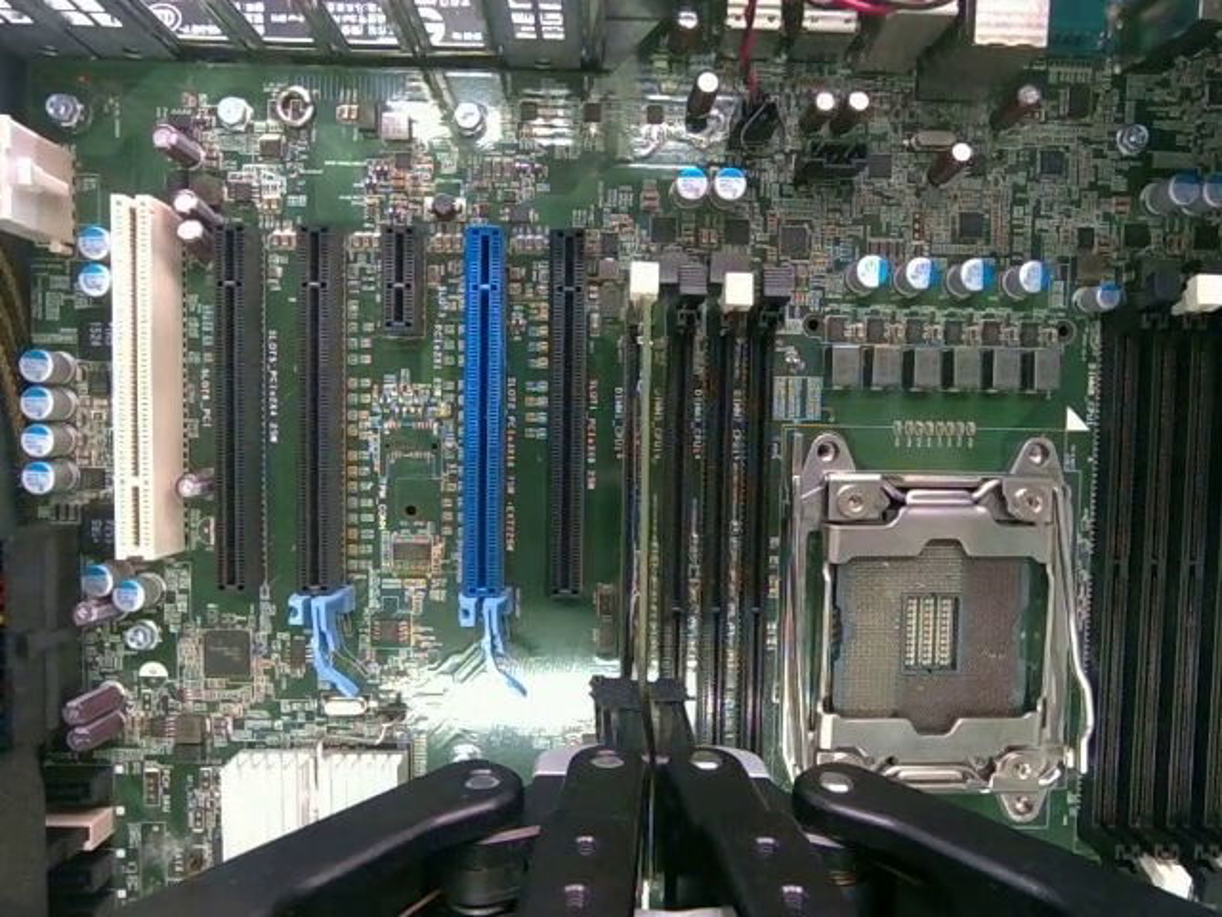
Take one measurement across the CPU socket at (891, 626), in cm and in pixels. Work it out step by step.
Actual size: about 7.7 cm
Edges: (781, 624), (1077, 630)
Apparent size = sqrt((1077 - 781)^2 + (630 - 624)^2) = 296 px
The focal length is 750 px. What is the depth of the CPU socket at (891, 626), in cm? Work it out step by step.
Depth = focal length * actual size / apparent size = 750 * 7.7 / 296 = 19.5 cm
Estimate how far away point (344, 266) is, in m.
0.19
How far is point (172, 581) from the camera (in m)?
0.19
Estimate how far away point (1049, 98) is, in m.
0.19
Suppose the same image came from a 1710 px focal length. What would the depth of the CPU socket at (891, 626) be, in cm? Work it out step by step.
Depth = focal length * actual size / apparent size = 1710 * 7.7 / 296 = 44.5 cm
